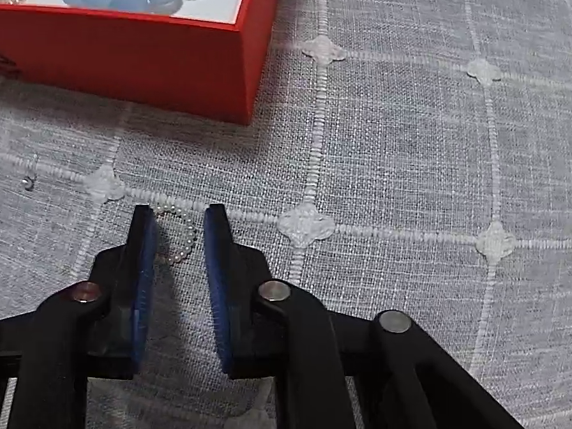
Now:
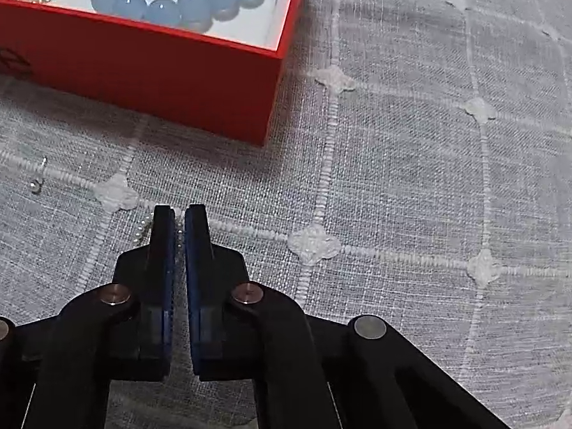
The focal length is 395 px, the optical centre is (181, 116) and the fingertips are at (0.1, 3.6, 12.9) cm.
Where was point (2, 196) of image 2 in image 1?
out of view
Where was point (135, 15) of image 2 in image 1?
[102, 4]
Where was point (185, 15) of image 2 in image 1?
out of view
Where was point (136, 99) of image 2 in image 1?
[119, 88]
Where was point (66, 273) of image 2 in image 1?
[59, 266]
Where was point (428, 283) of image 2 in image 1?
[433, 262]
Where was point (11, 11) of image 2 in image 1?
out of view
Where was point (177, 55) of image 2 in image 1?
[147, 39]
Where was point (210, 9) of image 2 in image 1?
out of view
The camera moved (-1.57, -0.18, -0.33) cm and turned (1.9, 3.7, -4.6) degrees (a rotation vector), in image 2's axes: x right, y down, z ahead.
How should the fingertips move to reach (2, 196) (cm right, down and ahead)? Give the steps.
Match in image 1: out of view, so can't triangulate
Depth ≈ 14.6 cm
Right of the camera ≈ -7.2 cm
Down from the camera ≈ 3.2 cm
From the fingertips = (right, down, depth) - fingertips = (-7.2, 3.2, 14.6) - (0.1, 3.6, 12.9) = (-7.3, -0.4, 1.7) cm
Between the fingers? no
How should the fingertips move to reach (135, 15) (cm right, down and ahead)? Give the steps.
Match in image 1: (102, 4)
Lens distortion: small
With the camera's turn undone = (102, 4) rotated by (-1.9, -3.7, 4.6) degrees = (85, 10)
Parallax in x = 85 - 135 = -50 px
Pixels from centre = 85 - 181 = -96 px
Depth = (focal length · move right - pixels from centre · move ahead) / parallax = (395 · (-1.57) - (-96) · (-0.33)) / (-50) = (-620.15 - 31.68) / (-50) = -651.83 / (-50) = 13.0 cm
Right of the camera = (x - centre x) · depth / focal length = (135 - 181) · 13.0 / 395 = -1.5 cm
Down from the camera = (y - centre y) · depth / focal length = (15 - 116) · 13.0 / 395 = -3.3 cm
From the fingertips = (right, down, depth) - fingertips = (-1.5, -3.3, 13.0) - (0.1, 3.6, 12.9) = (-1.6, -6.9, 0.1) cm
Between the fingers? no
